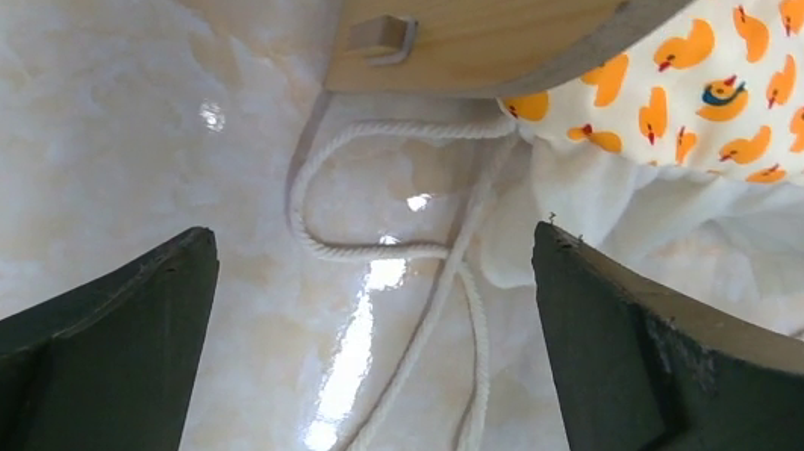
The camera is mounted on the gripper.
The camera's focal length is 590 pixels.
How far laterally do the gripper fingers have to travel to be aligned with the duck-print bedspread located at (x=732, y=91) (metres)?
Right by 0.102 meters.
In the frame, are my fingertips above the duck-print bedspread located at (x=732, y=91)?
No.
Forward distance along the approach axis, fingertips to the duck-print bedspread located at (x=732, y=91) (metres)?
0.043 meters.
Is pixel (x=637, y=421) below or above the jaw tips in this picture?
Below.
